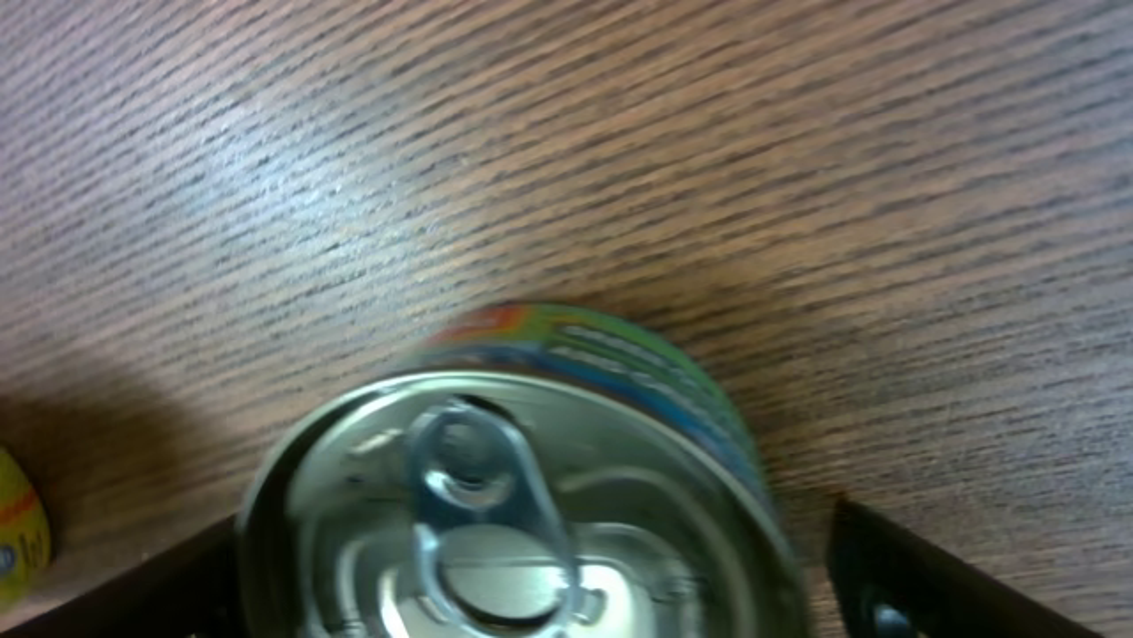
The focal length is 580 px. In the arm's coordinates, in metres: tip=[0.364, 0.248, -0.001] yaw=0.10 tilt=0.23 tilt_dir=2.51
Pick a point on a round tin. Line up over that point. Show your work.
Round tin: at (517, 495)
Going straight down, the gripper lands at: (560, 528)
Error right in the image ~ -0.001 m
Error up in the image ~ 0.019 m
Image right, in the arm's axes = (cos(yaw), sin(yaw)) = (cos(0.10), sin(0.10)) = (0.995, 0.100)
Image up, in the arm's axes = (-sin(yaw), cos(yaw)) = (-0.100, 0.995)
Move = error right * image right + error up * image up = -0.001 * (0.995, 0.100) + 0.019 * (-0.100, 0.995) = (-0.003, 0.019) m
Goal = tip + move = (0.364, 0.248) + (-0.003, 0.019) = (0.361, 0.267) m
Distance to move = sqrt((-0.003)**2 + 0.019**2) = 0.019 m
Lined up before moving (within 0.02 m)? 0.019 < 0.02, so yes
